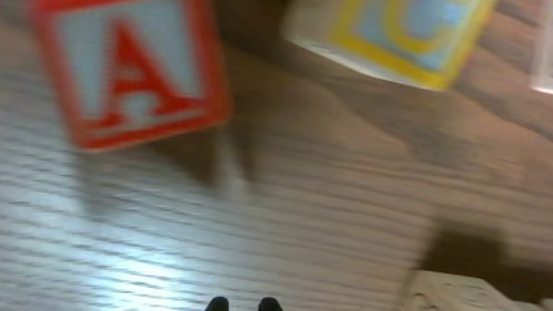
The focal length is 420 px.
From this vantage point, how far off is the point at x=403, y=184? 0.135 meters
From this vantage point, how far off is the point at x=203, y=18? 0.075 meters
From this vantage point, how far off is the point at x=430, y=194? 0.139 meters
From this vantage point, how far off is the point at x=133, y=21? 0.072 meters
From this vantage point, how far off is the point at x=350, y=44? 0.085 meters
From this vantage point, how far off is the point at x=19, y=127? 0.098 meters
